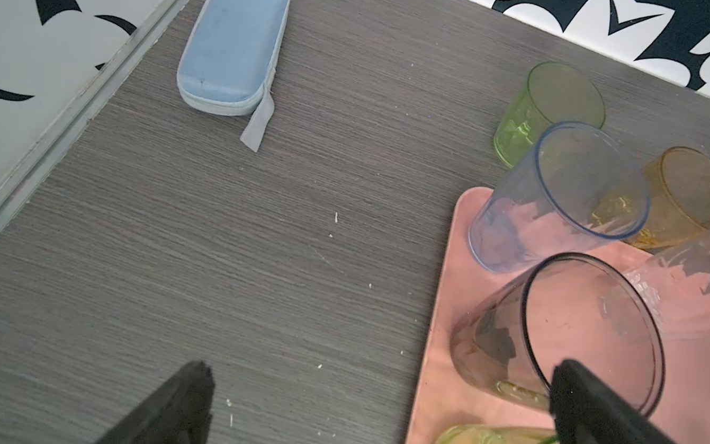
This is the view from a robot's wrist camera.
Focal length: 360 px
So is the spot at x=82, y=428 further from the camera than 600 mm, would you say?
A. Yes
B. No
B
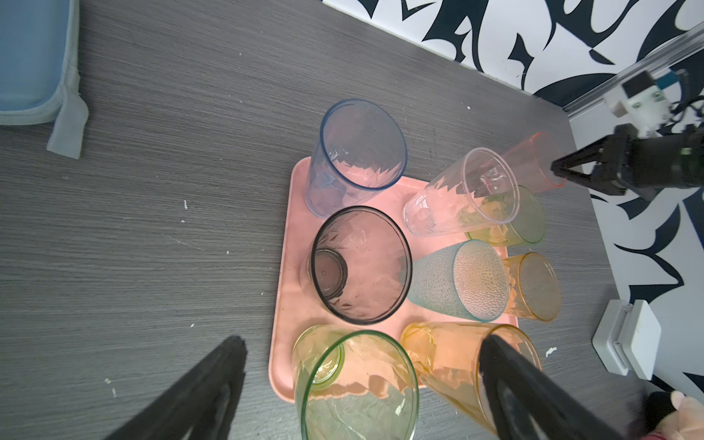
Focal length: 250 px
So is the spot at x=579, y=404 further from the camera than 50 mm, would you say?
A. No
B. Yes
B
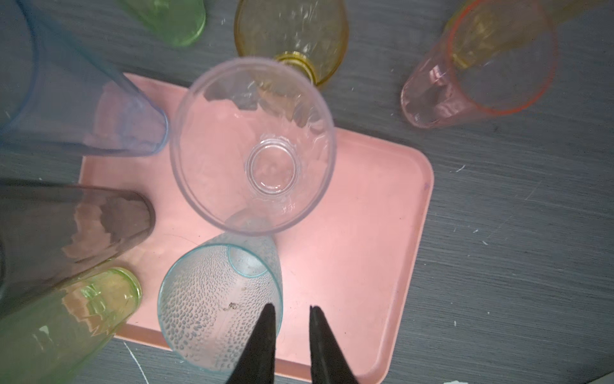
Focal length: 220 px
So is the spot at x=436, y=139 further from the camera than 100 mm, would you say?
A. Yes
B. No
A
